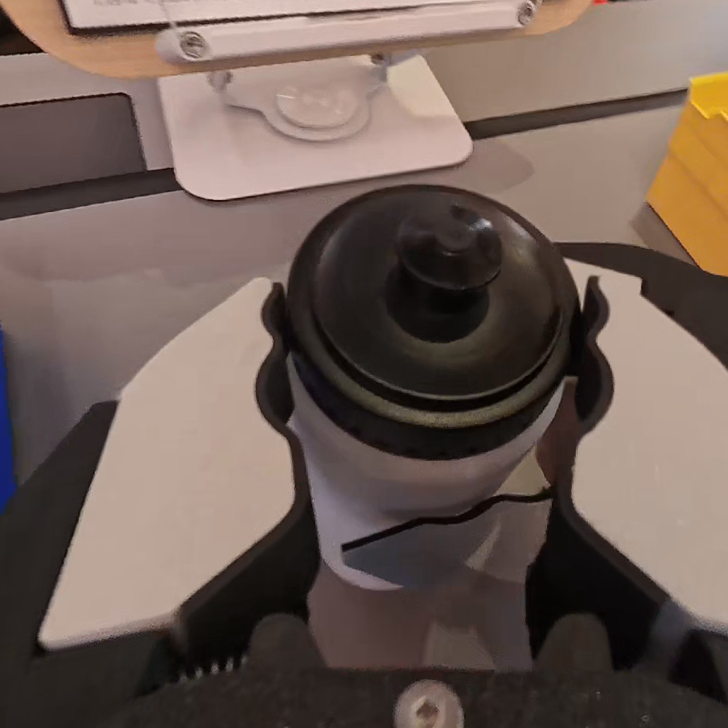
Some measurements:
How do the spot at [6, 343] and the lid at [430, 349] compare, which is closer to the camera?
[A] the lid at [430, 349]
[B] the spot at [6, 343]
[A] the lid at [430, 349]
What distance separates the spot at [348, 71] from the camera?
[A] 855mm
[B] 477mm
[B] 477mm
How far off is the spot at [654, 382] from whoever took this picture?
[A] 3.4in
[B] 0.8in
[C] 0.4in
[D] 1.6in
[A] 3.4in
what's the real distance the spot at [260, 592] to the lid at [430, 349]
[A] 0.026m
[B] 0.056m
[B] 0.056m
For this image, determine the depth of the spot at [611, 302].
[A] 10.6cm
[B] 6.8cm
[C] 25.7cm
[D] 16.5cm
[A] 10.6cm
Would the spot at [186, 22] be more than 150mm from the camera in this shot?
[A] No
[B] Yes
[B] Yes
